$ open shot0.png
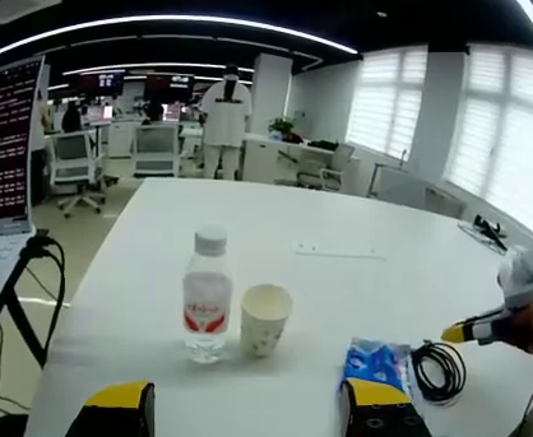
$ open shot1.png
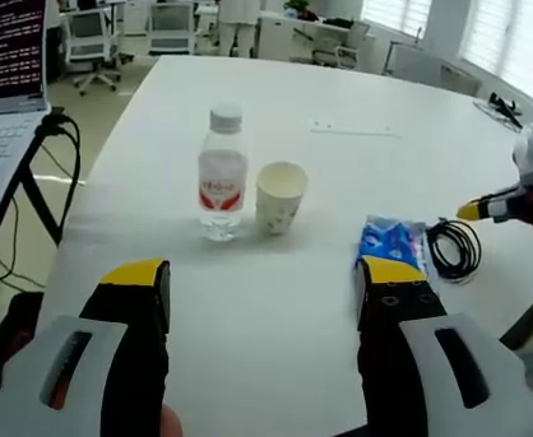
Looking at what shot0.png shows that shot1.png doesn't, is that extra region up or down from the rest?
up
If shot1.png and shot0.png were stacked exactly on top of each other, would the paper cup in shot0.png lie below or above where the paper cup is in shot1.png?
below
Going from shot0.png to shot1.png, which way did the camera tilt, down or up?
down
